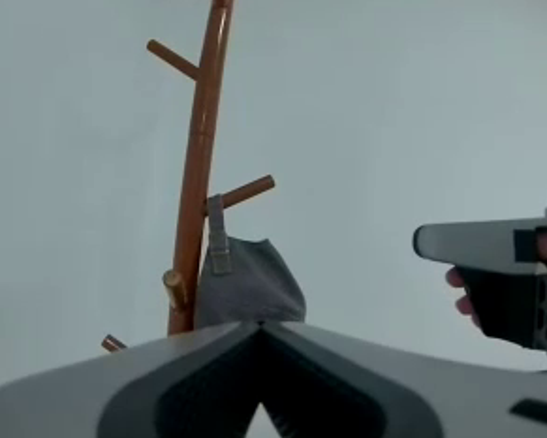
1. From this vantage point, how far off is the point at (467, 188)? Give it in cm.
87 cm
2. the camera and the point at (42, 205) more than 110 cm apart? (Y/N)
N
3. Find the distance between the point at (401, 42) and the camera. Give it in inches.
35 in
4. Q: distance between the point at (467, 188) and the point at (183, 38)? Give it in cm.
115 cm
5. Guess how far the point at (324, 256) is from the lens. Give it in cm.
89 cm
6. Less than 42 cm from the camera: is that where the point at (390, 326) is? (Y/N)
N
